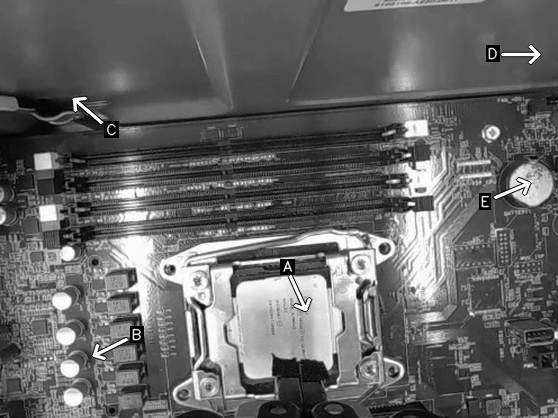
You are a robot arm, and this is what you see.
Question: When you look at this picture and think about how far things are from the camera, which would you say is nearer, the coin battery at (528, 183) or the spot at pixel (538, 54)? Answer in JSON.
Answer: {"answer": "spot at pixel (538, 54)"}

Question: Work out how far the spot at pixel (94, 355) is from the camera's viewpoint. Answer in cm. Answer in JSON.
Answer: {"answer_cm": 19.4}

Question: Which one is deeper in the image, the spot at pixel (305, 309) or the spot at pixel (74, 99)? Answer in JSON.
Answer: {"answer": "spot at pixel (305, 309)"}

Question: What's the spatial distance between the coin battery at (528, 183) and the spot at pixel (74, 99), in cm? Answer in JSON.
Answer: {"answer_cm": 18.8}

